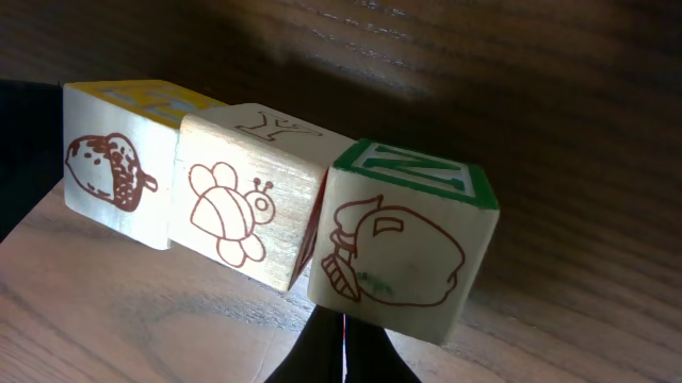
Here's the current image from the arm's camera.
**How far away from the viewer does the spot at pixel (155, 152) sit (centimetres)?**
The camera is 6.9 centimetres from the spot at pixel (155, 152).

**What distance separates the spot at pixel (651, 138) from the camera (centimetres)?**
Roughly 7.0 centimetres.

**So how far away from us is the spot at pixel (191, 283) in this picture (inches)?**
Roughly 4.7 inches from the viewpoint.

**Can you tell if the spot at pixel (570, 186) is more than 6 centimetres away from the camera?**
Yes.

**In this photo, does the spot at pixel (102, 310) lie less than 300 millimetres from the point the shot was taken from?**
Yes.

